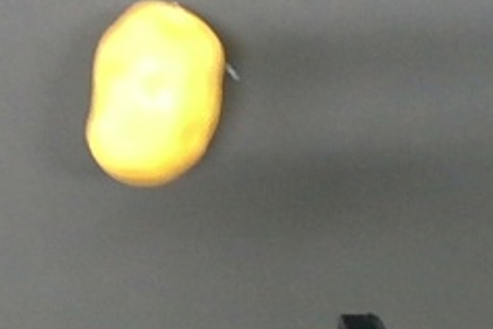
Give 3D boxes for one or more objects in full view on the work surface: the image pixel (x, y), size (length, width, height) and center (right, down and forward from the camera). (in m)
yellow potato: [159, 69]; [0.091, 0.064, 0.053]; [-0.047, -0.039, 0.415] m

